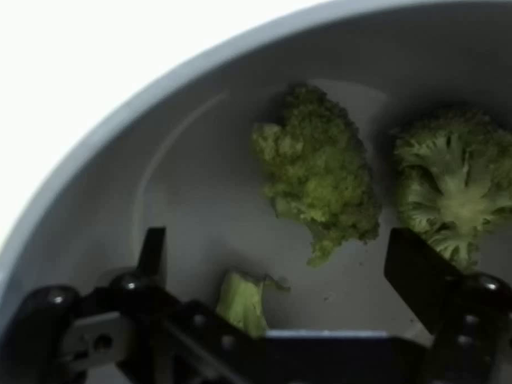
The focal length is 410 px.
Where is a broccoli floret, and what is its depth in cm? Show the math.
Pixel: (471, 188)
Edges: (425, 118), (494, 228)
Size in the image = sqrt((494 - 425)**2 + (228 - 118)**2) = 130 px
Physical size ~ 5.3 cm
Distance = focal length * physical size / size in the image = 410 * 5.3 / 130 = 16.7 cm
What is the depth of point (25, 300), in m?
0.106
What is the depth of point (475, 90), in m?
0.150
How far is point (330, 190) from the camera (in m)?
0.163
